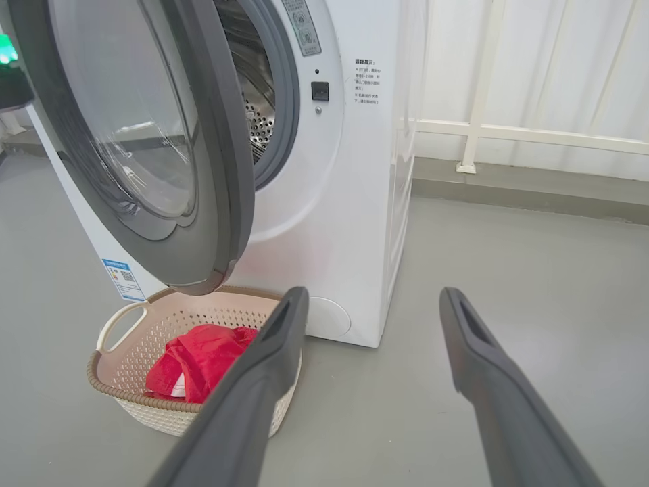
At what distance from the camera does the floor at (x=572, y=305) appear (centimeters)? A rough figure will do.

Roughly 74 cm

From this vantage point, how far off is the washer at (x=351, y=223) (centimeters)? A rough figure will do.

Roughly 51 cm

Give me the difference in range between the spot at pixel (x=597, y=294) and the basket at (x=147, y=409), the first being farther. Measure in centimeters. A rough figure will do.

Roughly 30 cm

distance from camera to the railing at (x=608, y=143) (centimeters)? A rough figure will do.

Roughly 109 cm

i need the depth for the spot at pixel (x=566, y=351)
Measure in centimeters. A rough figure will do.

Roughly 63 cm

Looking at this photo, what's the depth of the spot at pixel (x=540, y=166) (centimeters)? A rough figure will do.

Roughly 134 cm

